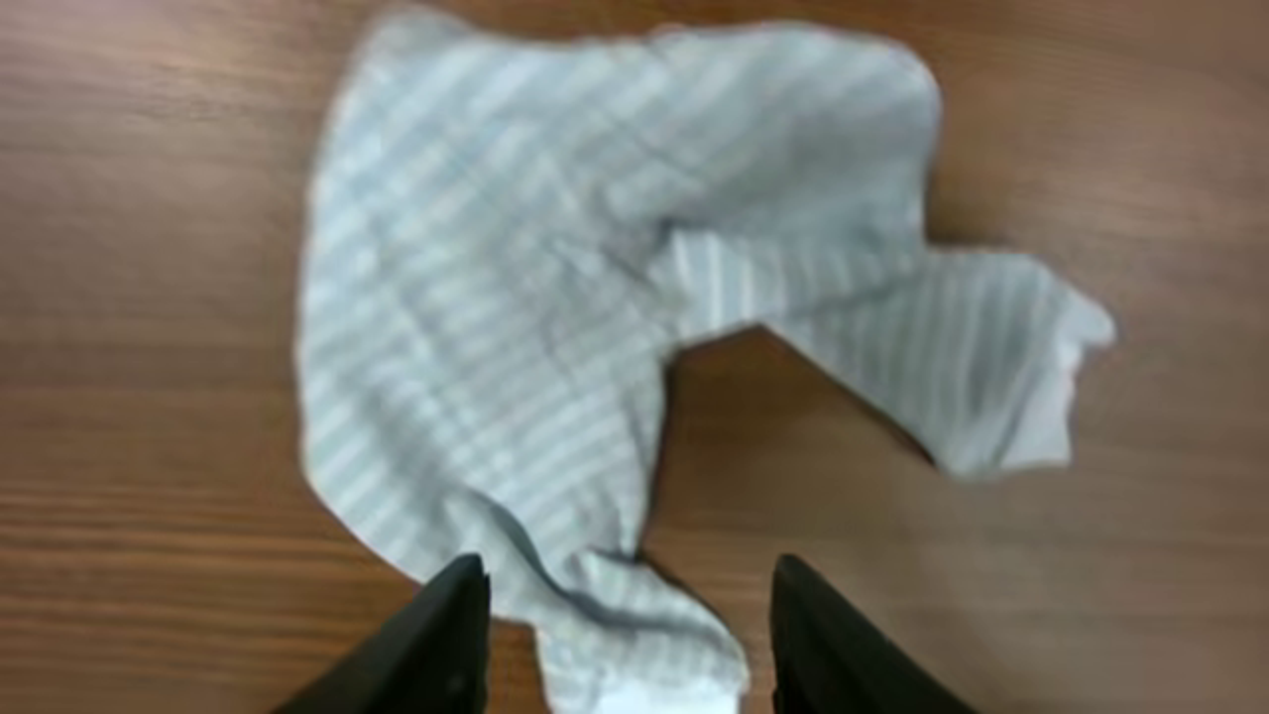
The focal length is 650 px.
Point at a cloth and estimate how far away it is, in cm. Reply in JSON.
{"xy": [597, 201], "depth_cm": 19.8}
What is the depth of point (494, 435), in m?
0.210
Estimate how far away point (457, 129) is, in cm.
18.6
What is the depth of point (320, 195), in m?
0.186
